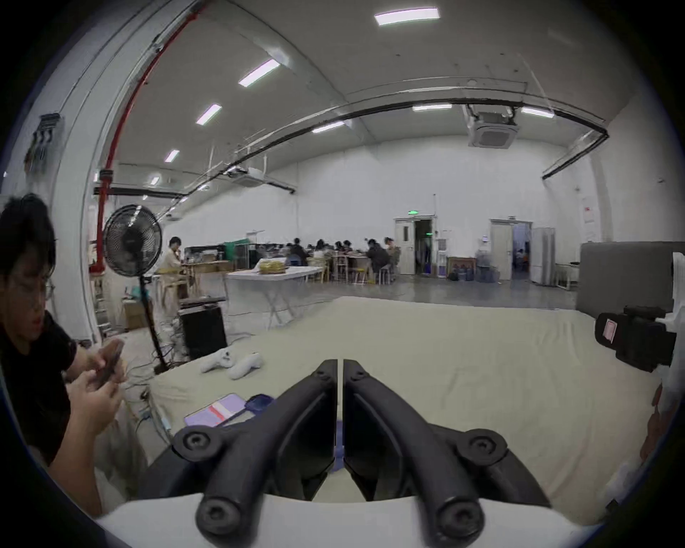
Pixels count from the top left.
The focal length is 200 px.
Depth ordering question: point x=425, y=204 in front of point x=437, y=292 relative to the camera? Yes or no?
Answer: no
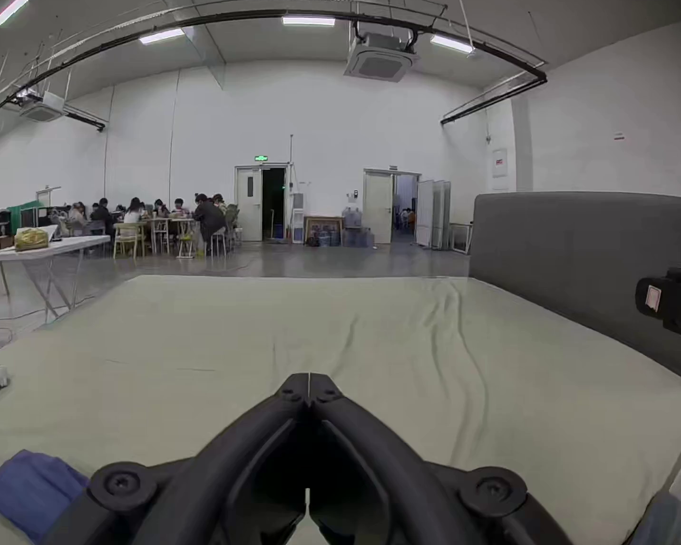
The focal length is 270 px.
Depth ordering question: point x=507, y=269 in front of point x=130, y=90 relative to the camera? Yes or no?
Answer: yes
